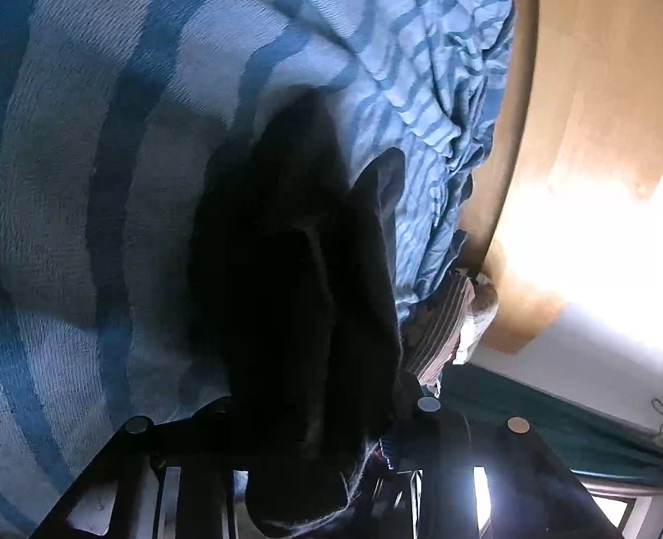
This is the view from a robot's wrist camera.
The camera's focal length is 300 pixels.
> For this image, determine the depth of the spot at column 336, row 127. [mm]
151 mm.
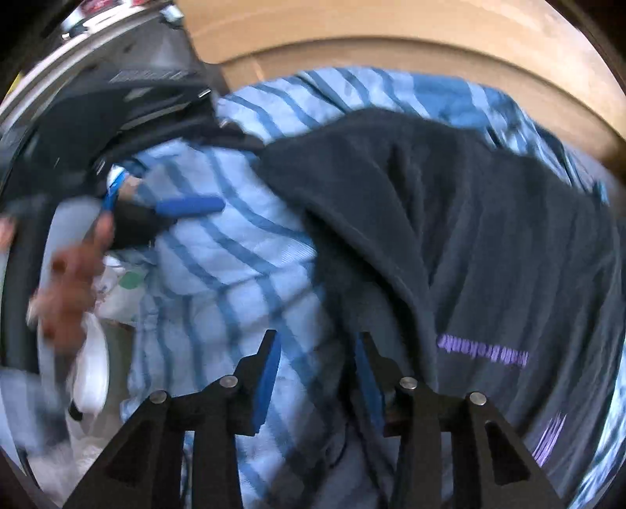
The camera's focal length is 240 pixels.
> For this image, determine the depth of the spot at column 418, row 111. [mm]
217 mm.
